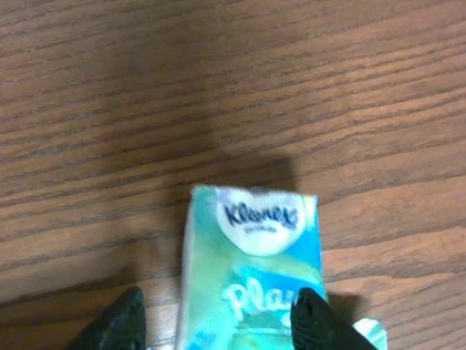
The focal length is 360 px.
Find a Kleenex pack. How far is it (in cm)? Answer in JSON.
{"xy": [251, 236], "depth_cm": 12.6}
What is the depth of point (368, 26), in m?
0.170
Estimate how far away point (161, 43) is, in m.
0.159
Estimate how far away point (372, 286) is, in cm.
16.9
